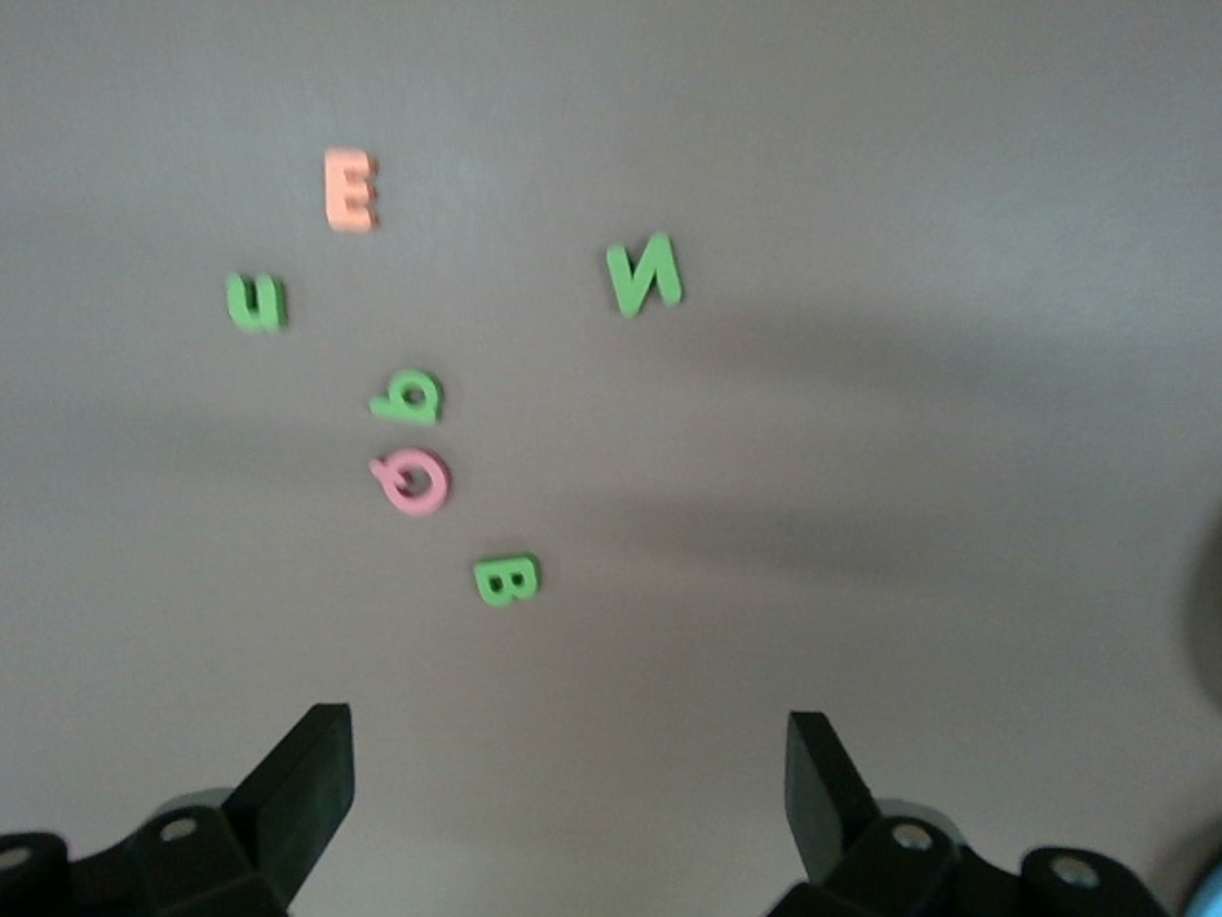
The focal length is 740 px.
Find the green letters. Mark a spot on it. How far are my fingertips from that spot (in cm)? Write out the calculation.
Where the fingertips would meet: pixel (570, 746), depth ≈ 16.4 cm
Green letters: pixel (411, 396), depth ≈ 36.6 cm
Ahead = object depth − fingertip depth = 36.6 − 16.4 = 20.2 cm
Right of the fingertips ≈ -9.1 cm
Down from the fingertips ≈ -9.7 cm
Straight-line distance = √(ahead² + right² + down²) = √(20.2² + (-9.1)² + (-9.7)²) = 24.2 cm
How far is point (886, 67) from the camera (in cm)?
32.2
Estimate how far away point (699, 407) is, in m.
0.365
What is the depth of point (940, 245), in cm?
34.2
